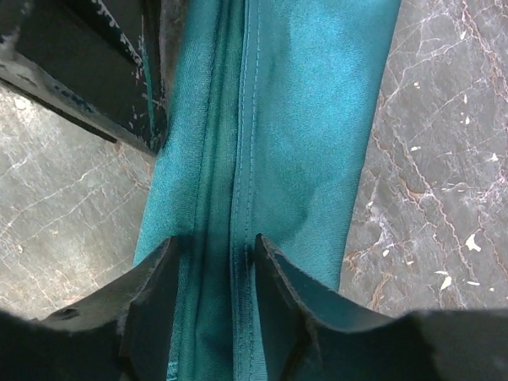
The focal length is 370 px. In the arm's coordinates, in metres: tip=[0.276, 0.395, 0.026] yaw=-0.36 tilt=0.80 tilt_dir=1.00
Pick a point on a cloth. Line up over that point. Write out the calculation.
Cloth: at (283, 61)
Spot straight below the gripper: (216, 245)
Error right in the picture ≈ 0.028 m
Error up in the picture ≈ 0.076 m
Picture right, in the arm's axes = (cos(yaw), sin(yaw)) = (cos(-0.36), sin(-0.36)) = (0.936, -0.352)
Picture up, in the arm's axes = (-sin(yaw), cos(yaw)) = (0.352, 0.936)
Move = error right · picture right + error up · picture up = 0.028 · (0.936, -0.352) + 0.076 · (0.352, 0.936) = (0.053, 0.061) m
New position = tip + move = (0.276, 0.395) + (0.053, 0.061) = (0.329, 0.456) m
Length of the move = √(0.053² + 0.061²) = 0.081 m
Lined up before the move (within 0.02 m)? 0.081 ≥ 0.02, so no
